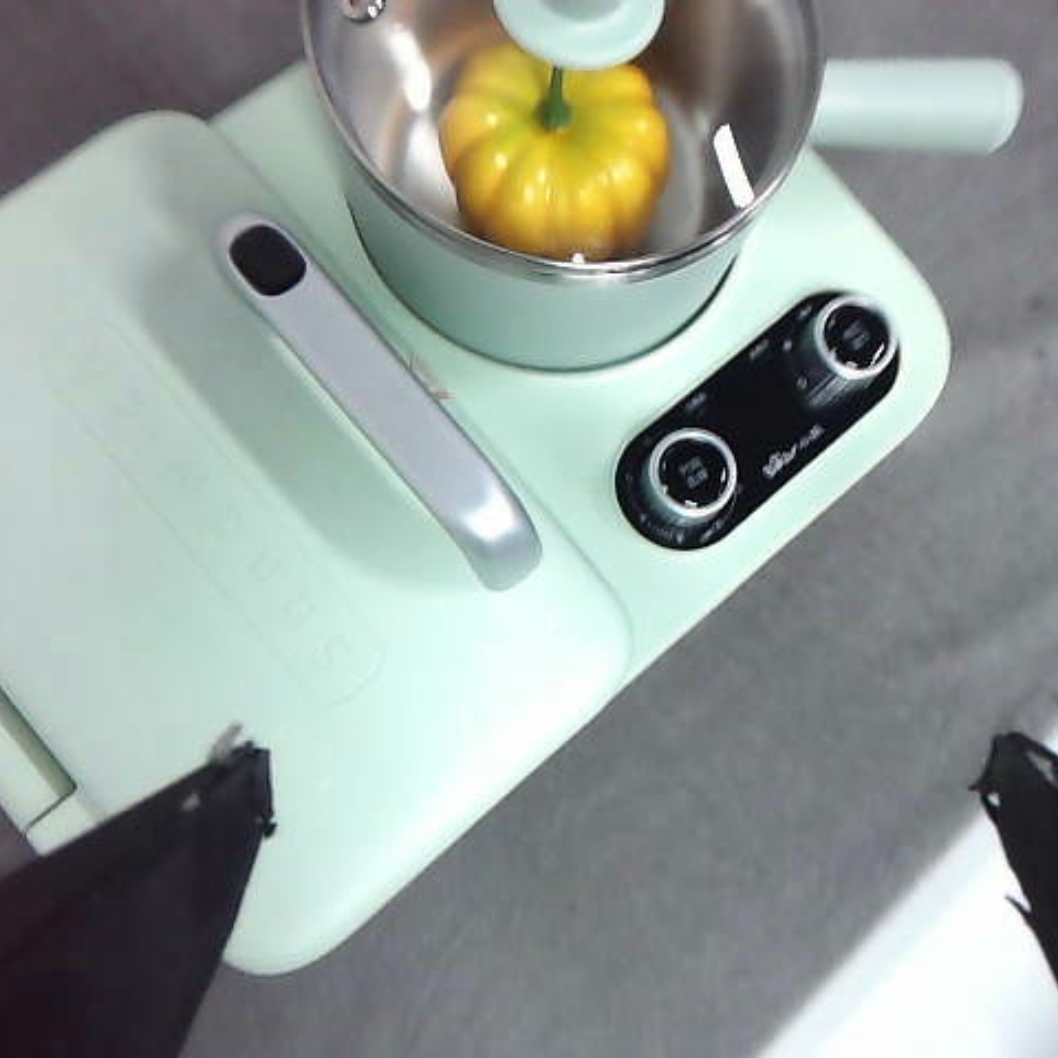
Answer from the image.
the steel handle at 285,285_width ... 2.2 cm
approx. length of the steel handle at 285,285 ... 13.8 cm
Distance (the lid at 466,192, the steel handle at 285,285) ... 7.4 cm
